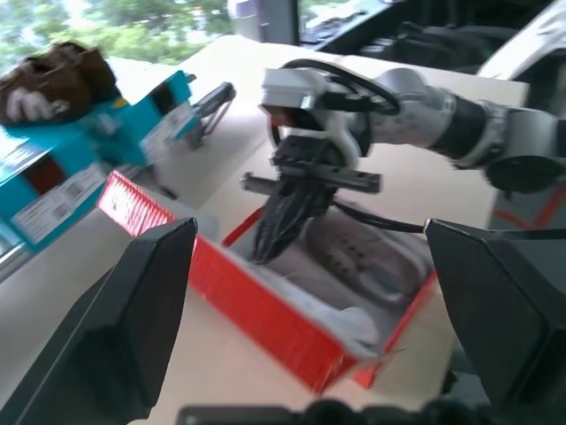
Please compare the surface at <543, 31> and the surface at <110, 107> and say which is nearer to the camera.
the surface at <110, 107>
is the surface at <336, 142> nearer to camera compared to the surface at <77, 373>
no
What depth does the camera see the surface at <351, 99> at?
262 millimetres
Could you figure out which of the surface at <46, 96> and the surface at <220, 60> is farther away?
the surface at <220, 60>
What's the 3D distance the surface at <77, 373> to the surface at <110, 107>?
463 millimetres
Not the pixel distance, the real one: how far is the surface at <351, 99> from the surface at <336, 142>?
37 millimetres
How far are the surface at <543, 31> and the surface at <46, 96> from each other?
1038 millimetres
